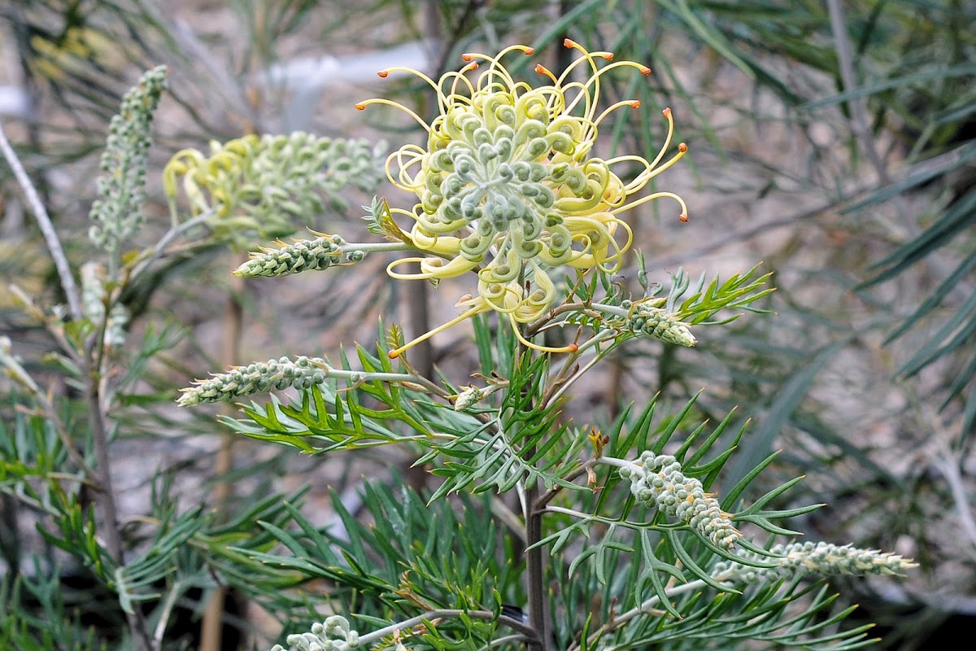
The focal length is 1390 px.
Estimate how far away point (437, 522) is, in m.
0.687
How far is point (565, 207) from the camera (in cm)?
55.5
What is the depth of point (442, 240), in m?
0.563
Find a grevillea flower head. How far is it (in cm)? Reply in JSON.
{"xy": [517, 182], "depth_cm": 53.7}
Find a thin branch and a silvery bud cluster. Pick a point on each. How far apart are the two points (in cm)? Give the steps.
Thin branch: pixel (443, 615), depth ≈ 58.7 cm
Silvery bud cluster: pixel (811, 563), depth ≈ 57.6 cm
Offset in the image plane ≈ 15.5 cm
Depth offset = 58.7 - 57.6 = 1.1 cm
Total distance = √(offset in the image plane² + depth offset²) = √(15.5² + 1.1²) = 15.5 cm
